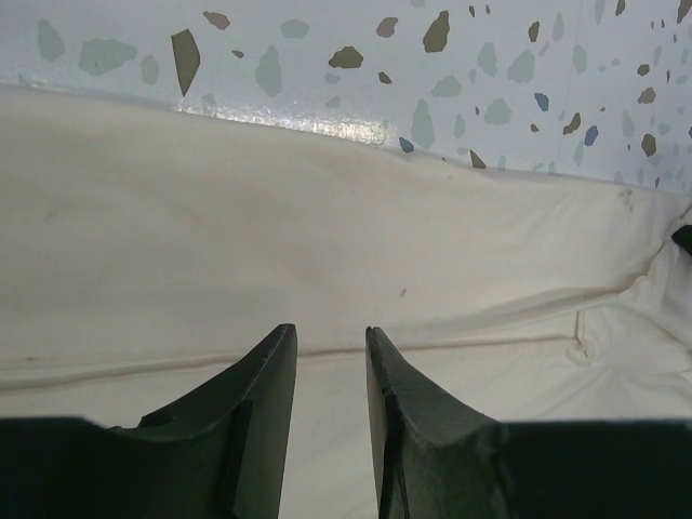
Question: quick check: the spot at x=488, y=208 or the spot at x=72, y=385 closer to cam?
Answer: The spot at x=72, y=385

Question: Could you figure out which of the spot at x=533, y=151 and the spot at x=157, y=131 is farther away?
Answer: The spot at x=533, y=151

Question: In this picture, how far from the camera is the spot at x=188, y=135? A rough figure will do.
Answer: ~19 centimetres

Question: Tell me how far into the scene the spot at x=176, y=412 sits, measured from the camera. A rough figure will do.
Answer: ~7 centimetres

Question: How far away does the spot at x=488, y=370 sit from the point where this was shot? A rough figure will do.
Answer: ~31 centimetres

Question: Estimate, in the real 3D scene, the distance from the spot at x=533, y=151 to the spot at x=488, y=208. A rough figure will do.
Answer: ~5 centimetres

